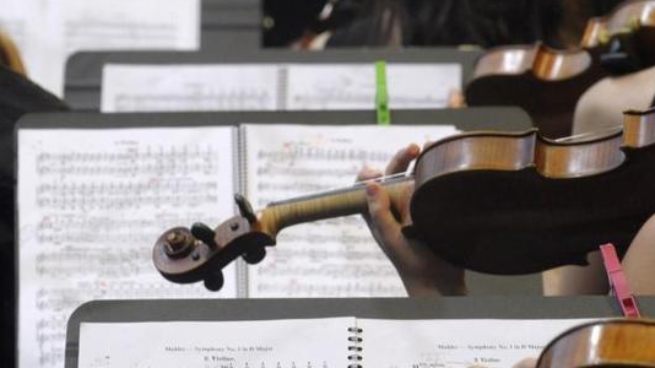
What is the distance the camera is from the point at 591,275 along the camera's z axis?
15.8 ft

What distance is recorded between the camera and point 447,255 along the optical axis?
4.15 m

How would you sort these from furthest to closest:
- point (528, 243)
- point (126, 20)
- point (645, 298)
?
point (126, 20)
point (528, 243)
point (645, 298)

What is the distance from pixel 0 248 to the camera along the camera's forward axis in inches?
190

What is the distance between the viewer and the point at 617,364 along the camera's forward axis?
2.82 metres

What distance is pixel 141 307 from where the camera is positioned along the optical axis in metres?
3.55

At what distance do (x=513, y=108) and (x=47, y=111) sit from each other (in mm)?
688

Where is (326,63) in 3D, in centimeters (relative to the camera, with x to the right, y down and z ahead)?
(0, -20, 590)

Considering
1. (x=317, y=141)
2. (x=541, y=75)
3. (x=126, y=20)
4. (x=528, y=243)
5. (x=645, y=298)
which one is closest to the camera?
(x=645, y=298)

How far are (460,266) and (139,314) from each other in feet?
2.45

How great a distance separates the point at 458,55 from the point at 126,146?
51.3 inches

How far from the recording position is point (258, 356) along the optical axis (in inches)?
137

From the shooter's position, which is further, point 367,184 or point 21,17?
point 21,17

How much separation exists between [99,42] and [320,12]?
1545mm

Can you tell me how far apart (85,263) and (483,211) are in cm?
82

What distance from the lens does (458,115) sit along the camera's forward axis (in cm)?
479

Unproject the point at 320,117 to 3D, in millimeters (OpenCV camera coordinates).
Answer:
(-9, -93, 4864)

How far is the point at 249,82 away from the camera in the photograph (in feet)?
19.4

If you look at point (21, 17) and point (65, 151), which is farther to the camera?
point (21, 17)

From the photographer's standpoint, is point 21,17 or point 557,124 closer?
point 557,124

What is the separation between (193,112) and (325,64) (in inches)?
42.8

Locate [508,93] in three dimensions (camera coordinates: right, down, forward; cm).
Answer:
(30, -15, 582)

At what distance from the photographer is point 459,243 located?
411cm
